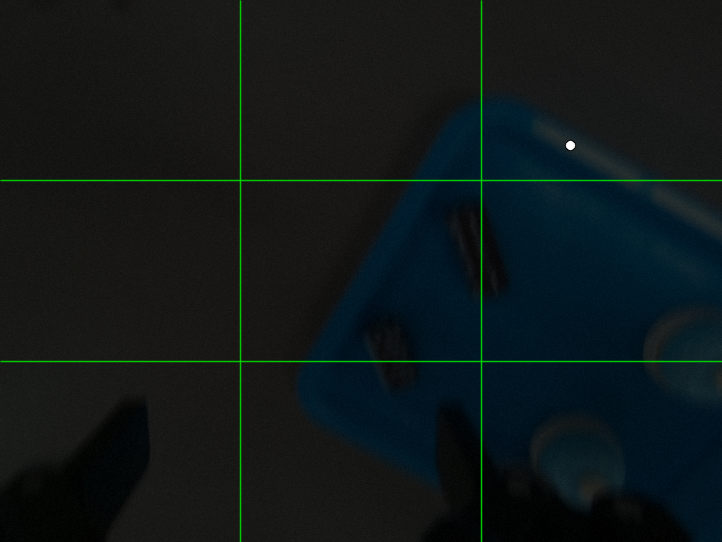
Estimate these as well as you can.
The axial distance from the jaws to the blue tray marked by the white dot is 13.6 centimeters.
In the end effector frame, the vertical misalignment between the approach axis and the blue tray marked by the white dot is 11.0 centimeters up.
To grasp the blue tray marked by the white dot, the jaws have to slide right.
